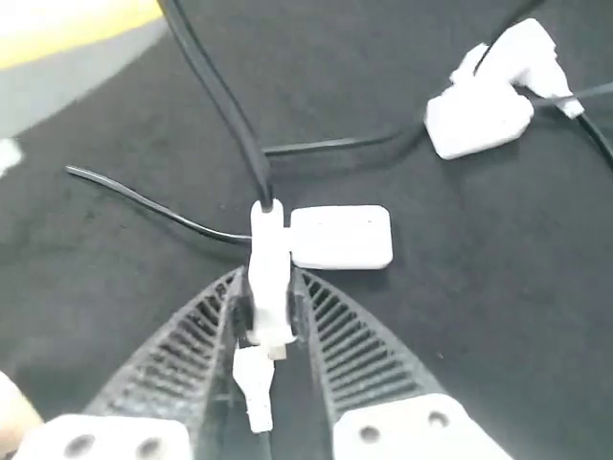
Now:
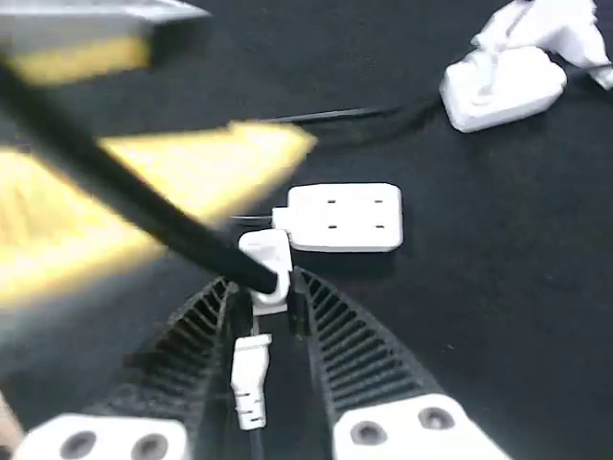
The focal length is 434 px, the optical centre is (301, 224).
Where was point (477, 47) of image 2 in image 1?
[454, 83]
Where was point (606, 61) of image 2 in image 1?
[569, 93]
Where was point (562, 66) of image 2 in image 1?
[530, 98]
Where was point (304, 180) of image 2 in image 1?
[304, 203]
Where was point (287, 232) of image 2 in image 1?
[290, 250]
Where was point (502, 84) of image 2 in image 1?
[478, 117]
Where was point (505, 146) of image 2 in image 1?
[483, 171]
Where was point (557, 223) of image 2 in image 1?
[531, 240]
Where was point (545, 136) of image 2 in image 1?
[518, 162]
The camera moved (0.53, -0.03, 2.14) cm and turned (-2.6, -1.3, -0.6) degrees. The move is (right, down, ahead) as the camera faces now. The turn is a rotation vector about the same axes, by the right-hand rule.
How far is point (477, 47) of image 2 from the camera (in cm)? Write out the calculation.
Same point in image 1: (454, 83)
Lens distortion: small
With the camera's turn undone = (454, 83) rotated by (2.6, 1.3, 0.6) degrees = (469, 61)
Parallax in y = 61 - 47 = 14 px
Pixels from centre = 61 - 224 = -163 px
Depth = (focal length × move down - pixels from centre × move ahead) / parallax = (434 × (-0.03) - (-163) × 2.14) / 14 = (-13.02 - (-348.82)) / 14 = 335.8 / 14 = 24.0 cm
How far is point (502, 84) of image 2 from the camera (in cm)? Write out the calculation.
Same point in image 1: (478, 117)
Lens distortion: small
With the camera's turn undone = (478, 117) rotated by (2.6, 1.3, 0.6) degrees = (493, 97)
Parallax in y = 97 - 84 = 13 px
Pixels from centre = 97 - 224 = -127 px
Depth = (focal length × move down - pixels from centre × move ahead) / parallax = (434 × (-0.03) - (-127) × 2.14) / 13 = (-13.02 - (-271.78)) / 13 = 258.76 / 13 = 19.9 cm
